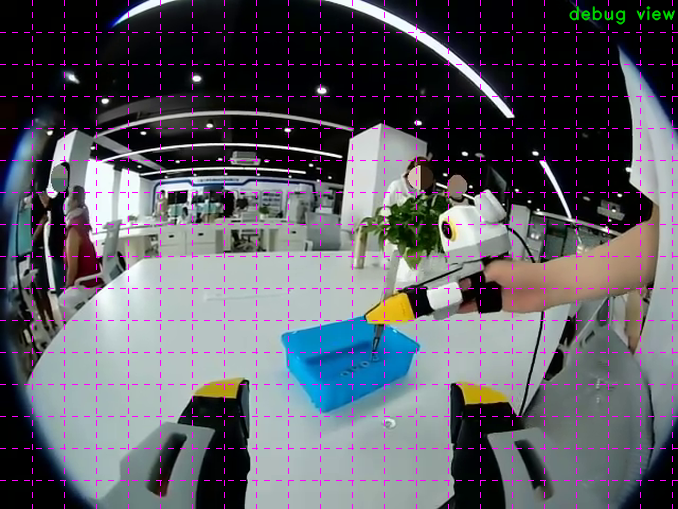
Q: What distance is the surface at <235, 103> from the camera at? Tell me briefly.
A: Roughly 2.15 meters from the viewpoint.
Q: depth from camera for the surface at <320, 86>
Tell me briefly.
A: 2.01 meters.
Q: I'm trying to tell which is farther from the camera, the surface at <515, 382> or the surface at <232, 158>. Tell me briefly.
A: The surface at <232, 158>, by depth.
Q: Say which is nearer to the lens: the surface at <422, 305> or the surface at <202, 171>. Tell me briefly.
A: Closer: the surface at <422, 305>
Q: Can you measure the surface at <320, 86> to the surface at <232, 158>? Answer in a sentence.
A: I get 3.15 meters.
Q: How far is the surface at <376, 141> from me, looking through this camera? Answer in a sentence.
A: I'd say 2.76 meters.
